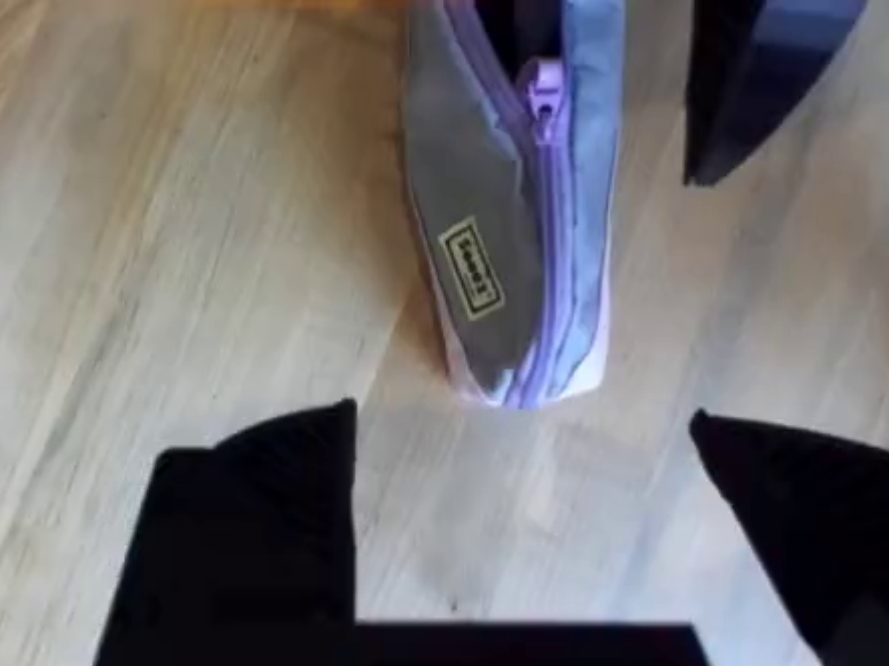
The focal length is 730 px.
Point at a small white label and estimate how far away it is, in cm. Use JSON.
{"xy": [460, 239], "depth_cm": 30.9}
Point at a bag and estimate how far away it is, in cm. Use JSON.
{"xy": [514, 67], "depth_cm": 27.4}
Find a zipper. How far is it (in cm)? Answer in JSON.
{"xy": [532, 107], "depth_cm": 25.9}
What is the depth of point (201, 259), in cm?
36.4
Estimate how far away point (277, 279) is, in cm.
36.2
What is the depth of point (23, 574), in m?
0.35
